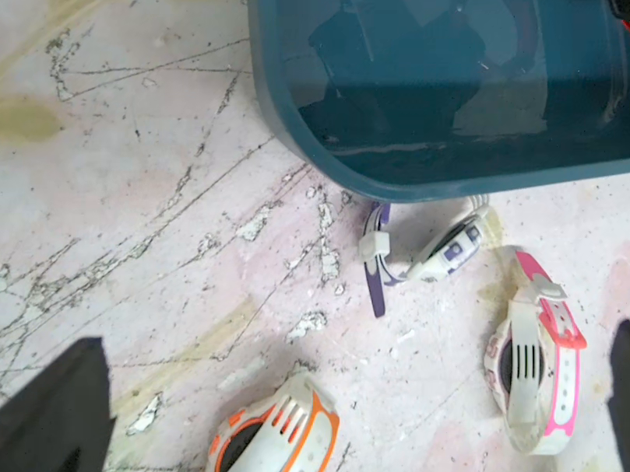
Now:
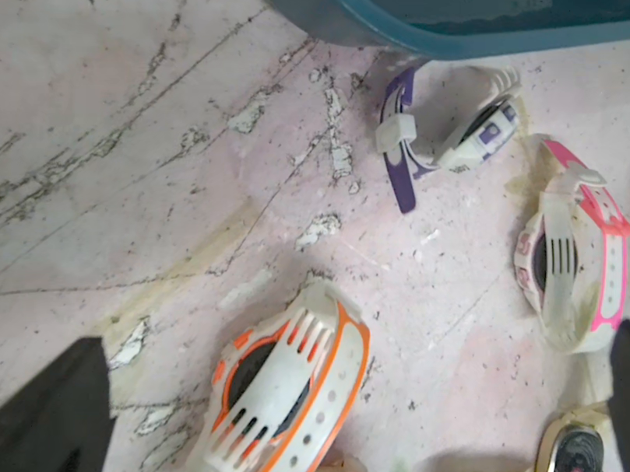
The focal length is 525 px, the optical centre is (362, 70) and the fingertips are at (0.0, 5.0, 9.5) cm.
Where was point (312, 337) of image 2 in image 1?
[294, 421]
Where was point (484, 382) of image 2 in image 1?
out of view
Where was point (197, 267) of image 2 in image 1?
[203, 352]
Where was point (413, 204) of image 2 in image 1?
[386, 309]
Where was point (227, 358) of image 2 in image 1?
[221, 433]
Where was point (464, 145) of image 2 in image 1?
[431, 261]
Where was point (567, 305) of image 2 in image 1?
[531, 408]
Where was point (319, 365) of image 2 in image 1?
[294, 446]
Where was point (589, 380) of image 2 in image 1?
out of view
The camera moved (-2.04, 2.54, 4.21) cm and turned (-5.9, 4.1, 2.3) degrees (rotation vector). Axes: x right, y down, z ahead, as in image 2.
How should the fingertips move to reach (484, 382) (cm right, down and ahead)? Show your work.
Match in image 1: out of view, so can't triangulate
Depth ≈ 21.2 cm
Right of the camera ≈ 4.9 cm
Down from the camera ≈ 11.9 cm
Offset = (right, down, depth) - fingertips = (4.9, 11.9, 21.2) - (0.0, 5.0, 9.5) = (4.9, 6.9, 11.7) cm
Would the fingertips close on that exact spot? no
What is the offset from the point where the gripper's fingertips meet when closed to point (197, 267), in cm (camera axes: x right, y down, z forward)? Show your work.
Match in image 1: (203, 352)
Lens distortion: small, but non-square pixels can throw off triangulation
Depth ≈ 16.3 cm
Right of the camera ≈ -5.1 cm
Down from the camera ≈ 5.7 cm
Offset = (right, down, depth) - fingertips = (-5.1, 5.7, 16.3) - (0.0, 5.0, 9.5) = (-5.1, 0.7, 6.8) cm
Would the fingertips close on that exact spot? no
